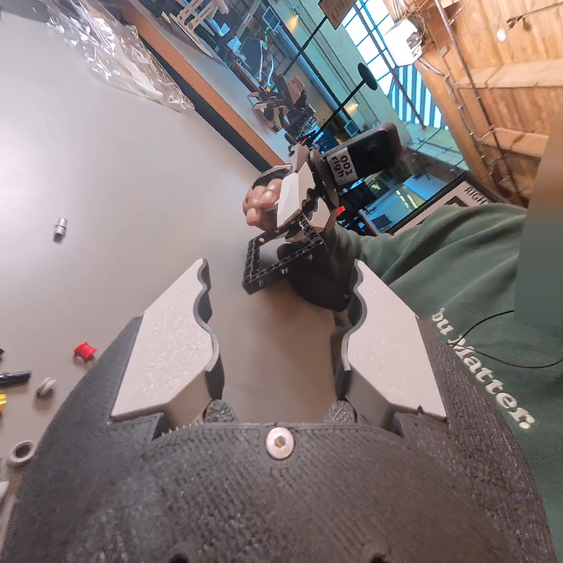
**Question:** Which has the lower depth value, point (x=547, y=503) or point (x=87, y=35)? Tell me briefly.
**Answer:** Of point (x=547, y=503) and point (x=87, y=35), the camera is closer to point (x=547, y=503).

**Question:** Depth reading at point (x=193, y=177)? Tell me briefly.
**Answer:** The estimated depth of point (x=193, y=177) from the camera is 36 centimetres.

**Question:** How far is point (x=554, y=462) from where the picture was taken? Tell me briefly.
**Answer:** From where the picture was taken, point (x=554, y=462) is about 17 centimetres away.

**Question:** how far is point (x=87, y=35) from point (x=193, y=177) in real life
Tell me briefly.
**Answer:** The actual distance between point (x=193, y=177) and point (x=87, y=35) is close to 26 centimetres.

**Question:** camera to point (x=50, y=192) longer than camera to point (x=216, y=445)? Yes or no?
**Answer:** yes

